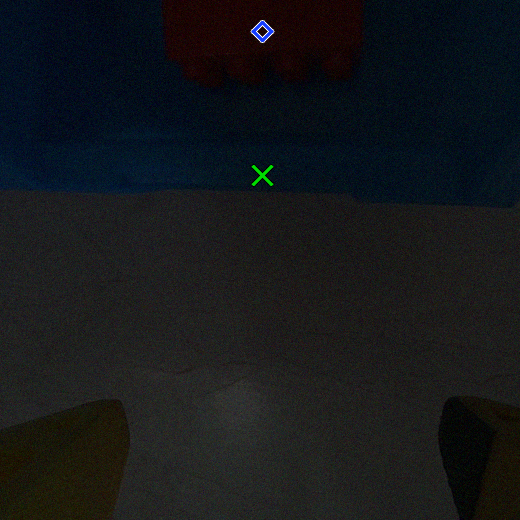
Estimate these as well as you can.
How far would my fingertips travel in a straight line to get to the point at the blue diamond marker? about 11 cm
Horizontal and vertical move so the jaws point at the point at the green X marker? left: 1 cm, up: 4 cm
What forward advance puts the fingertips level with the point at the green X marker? about 5 cm
